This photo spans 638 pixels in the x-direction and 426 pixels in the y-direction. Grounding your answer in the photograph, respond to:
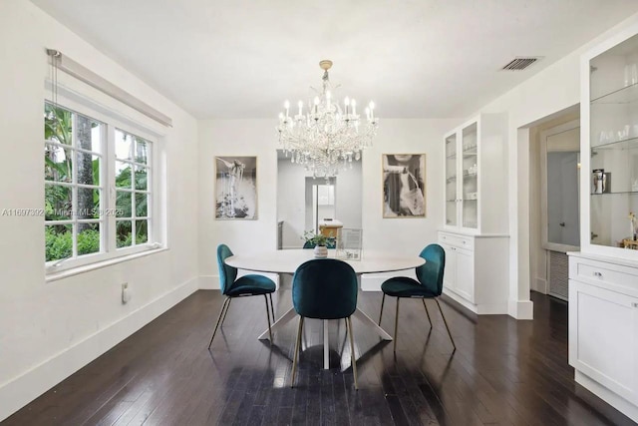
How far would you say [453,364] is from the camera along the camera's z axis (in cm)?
250

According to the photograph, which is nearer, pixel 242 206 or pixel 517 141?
pixel 517 141

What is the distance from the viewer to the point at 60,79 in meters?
2.30

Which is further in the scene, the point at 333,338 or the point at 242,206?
the point at 242,206

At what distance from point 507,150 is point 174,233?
13.6ft

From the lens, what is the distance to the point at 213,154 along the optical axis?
4887mm

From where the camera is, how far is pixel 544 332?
3160 mm

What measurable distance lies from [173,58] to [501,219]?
3773mm

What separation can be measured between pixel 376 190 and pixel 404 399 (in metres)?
3.25

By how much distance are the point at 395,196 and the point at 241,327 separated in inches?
113

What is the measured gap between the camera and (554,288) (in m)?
4.44

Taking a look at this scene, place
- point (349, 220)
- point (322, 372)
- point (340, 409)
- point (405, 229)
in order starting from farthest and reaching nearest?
point (349, 220)
point (405, 229)
point (322, 372)
point (340, 409)

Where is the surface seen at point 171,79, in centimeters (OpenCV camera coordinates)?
(-149, -136, 331)

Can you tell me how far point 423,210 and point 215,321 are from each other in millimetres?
3229

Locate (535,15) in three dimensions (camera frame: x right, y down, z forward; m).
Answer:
(1.48, -1.35, 2.22)

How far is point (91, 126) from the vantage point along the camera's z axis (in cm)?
281

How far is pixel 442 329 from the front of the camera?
3.22 meters

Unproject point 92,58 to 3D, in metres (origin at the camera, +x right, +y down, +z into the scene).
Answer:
(-1.84, -1.25, 2.64)

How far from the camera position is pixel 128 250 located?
3.29 meters

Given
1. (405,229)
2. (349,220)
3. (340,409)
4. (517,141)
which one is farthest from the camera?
(349,220)

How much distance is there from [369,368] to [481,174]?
102 inches

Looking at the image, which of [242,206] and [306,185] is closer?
[242,206]

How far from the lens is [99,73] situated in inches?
107
